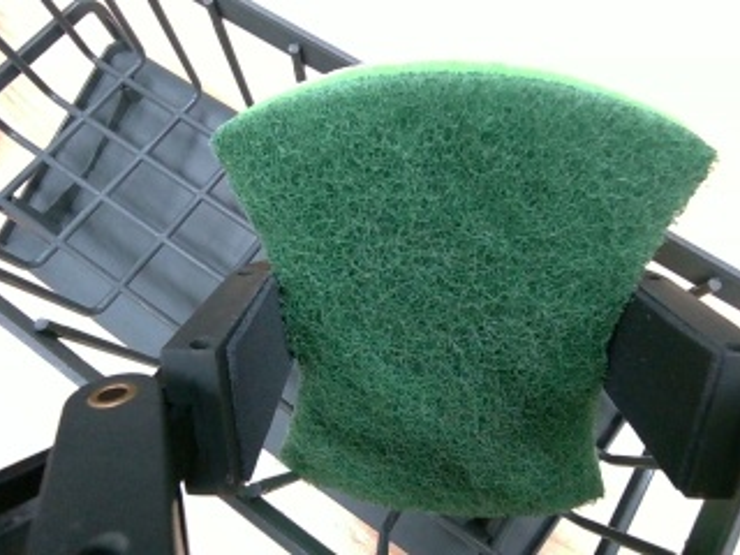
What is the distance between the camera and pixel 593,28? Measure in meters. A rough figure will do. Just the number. 0.24
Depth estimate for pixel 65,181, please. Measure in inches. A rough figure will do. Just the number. 8
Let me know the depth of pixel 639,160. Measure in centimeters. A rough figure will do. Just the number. 7
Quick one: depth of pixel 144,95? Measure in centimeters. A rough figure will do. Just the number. 18
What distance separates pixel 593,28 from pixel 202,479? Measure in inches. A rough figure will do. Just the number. 11
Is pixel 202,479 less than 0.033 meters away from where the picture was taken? No.
